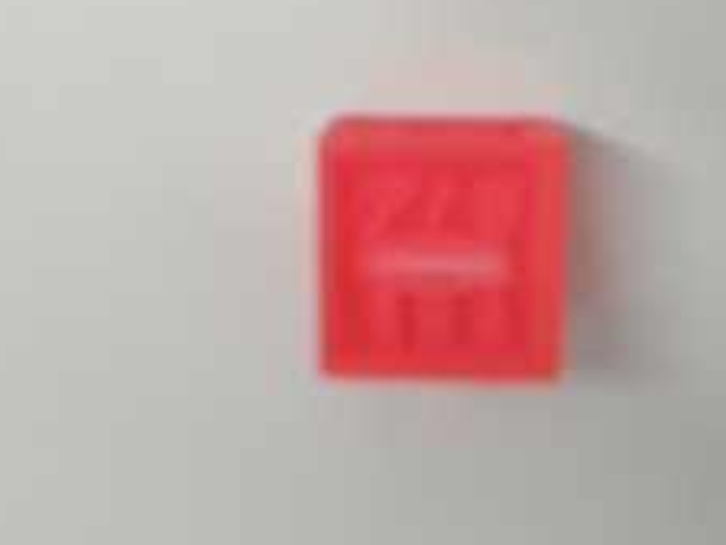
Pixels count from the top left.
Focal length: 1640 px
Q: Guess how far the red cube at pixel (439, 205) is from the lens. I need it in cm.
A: about 35.5 centimetres
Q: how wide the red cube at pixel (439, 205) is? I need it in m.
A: about 0.052 metres
